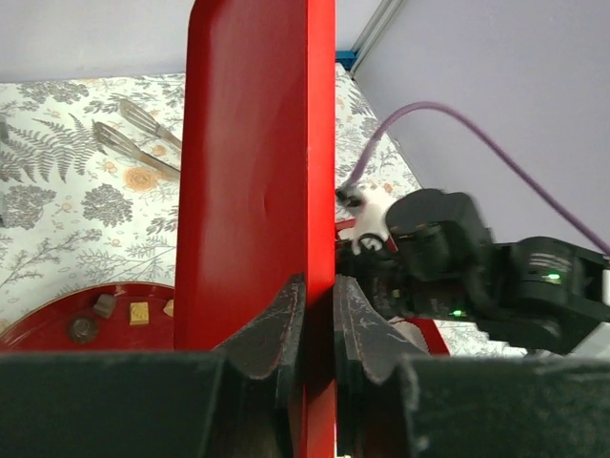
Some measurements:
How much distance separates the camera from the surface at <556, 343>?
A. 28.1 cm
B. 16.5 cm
A.

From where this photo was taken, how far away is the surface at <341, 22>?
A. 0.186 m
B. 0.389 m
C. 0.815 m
C.

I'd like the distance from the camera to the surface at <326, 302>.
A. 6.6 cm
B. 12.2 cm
B.

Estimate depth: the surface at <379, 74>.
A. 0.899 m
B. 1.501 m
A.

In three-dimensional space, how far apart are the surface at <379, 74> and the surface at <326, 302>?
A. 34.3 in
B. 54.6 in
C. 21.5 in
A.

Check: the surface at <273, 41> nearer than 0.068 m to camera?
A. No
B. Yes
A.

